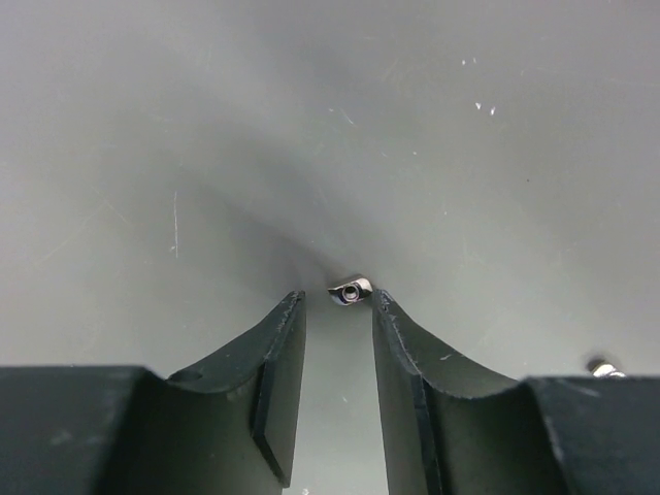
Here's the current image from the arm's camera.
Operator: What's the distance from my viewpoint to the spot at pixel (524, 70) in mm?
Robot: 130 millimetres
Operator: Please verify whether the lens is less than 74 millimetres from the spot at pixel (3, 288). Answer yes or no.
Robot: No
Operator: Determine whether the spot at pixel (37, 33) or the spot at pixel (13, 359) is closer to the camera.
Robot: The spot at pixel (37, 33)
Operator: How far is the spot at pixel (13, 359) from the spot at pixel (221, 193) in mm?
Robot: 106 millimetres
